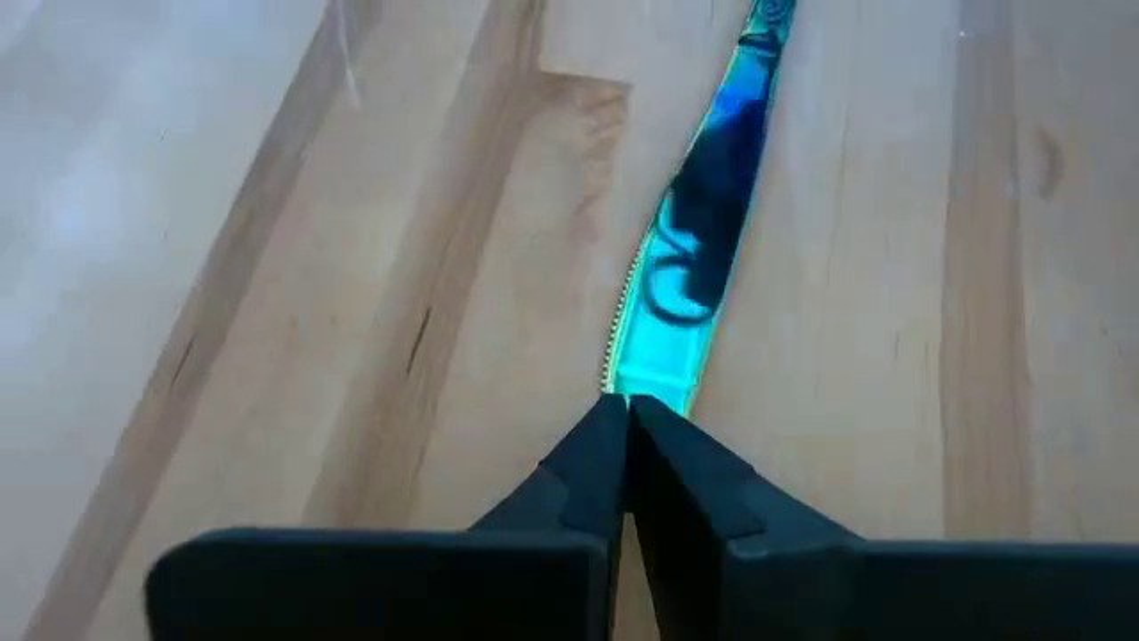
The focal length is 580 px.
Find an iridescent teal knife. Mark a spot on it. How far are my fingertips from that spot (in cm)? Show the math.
Where the fingertips would meet: at (627, 427), depth ≈ 11.0 cm
Iridescent teal knife: at (678, 278), depth ≈ 11.1 cm
Forward = object depth − fingertip depth = 11.1 − 11.0 = 0.1 cm
Right of the fingertips ≈ 1.0 cm
Down from the fingertips ≈ -2.8 cm
Straight-line distance = √(forward² + right² + down²) = √(0.1² + 1.0² + (-2.8)²) = 3.0 cm
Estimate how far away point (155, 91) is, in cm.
12.7
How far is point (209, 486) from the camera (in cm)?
10.6
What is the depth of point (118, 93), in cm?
12.8
